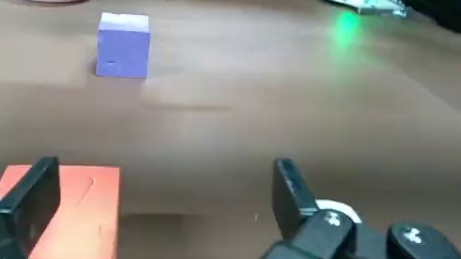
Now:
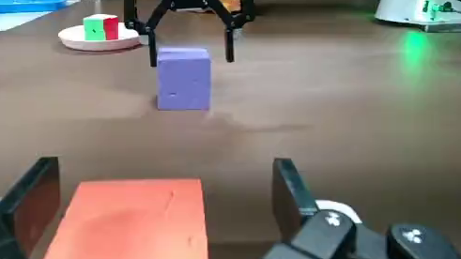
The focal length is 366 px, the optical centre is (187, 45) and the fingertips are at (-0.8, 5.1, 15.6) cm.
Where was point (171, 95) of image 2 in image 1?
[110, 63]
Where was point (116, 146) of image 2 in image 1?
[50, 115]
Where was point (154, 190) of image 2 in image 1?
[74, 176]
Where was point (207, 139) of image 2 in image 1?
[141, 112]
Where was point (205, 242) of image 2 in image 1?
[114, 231]
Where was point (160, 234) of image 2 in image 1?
[73, 222]
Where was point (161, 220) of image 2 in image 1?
[76, 208]
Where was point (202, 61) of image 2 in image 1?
[142, 34]
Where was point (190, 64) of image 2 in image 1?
[131, 35]
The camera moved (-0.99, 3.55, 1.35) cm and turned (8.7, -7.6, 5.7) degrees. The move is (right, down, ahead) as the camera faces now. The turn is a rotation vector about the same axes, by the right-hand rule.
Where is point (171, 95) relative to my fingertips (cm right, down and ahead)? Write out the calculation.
Match in image 1: (110, 63)
Lens distortion: small
Corrected for the turn = (110, 63) rotated by (-8.7, 7.6, -5.7) degrees = (163, 124)
Parallax in y = 124 − 95 = 29 px
Pixels from centre = 124 − 45 = 79 px
Depth = (focal length × move down − pixels from centre × move ahead) ÷ parallax = (366 × 3.55 − 79 × 1.35) ÷ 29 = (1299.3 − 106.65) ÷ 29 = 1192.65 ÷ 29 = 41.1 cm
Right of the camera = (x − centre x) × depth ÷ focal length = (171 − 187) × 41.1 ÷ 366 = -1.8 cm
Down from the camera = (y − centre y) × depth ÷ focal length = (95 − 45) × 41.1 ÷ 366 = 5.6 cm
Offset = (right, down, depth) − fingertips = (-1.8, 5.6, 41.1) − (-0.8, 5.1, 15.6) = (-1.0, 0.5, 25.5) cm
Is that point where the fingertips would close? no
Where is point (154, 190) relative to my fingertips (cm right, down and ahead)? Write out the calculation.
Match in image 1: (74, 176)
Lens distortion: small
Corrected for the turn = (74, 176) rotated by (-8.7, 7.6, -5.7) degrees = (136, 247)
Parallax in y = 247 − 190 = 57 px
Pixels from centre = 247 − 45 = 202 px
Depth = (focal length × move down − pixels from centre × move ahead) ÷ parallax = (366 × 3.55 − 202 × 1.35) ÷ 57 = (1299.3 − 272.7) ÷ 57 = 1026.6 ÷ 57 = 18.0 cm
Right of the camera = (x − centre x) × depth ÷ focal length = (154 − 187) × 18.0 ÷ 366 = -1.6 cm
Down from the camera = (y − centre y) × depth ÷ focal length = (190 − 45) × 18.0 ÷ 366 = 7.1 cm
Offset = (right, down, depth) − fingertips = (-1.6, 7.1, 18.0) − (-0.8, 5.1, 15.6) = (-0.8, 2.0, 2.4) cm
Is that point where the fingertips would close? no
